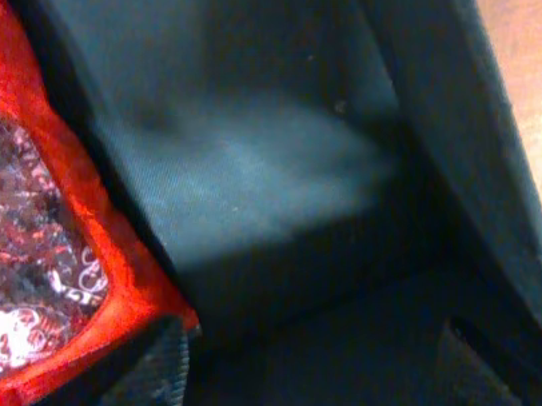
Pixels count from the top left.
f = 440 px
The red bag @ x=7, y=309, left or right of the fingertips, and how much, in metres? A rough figure will do. 0.09 left
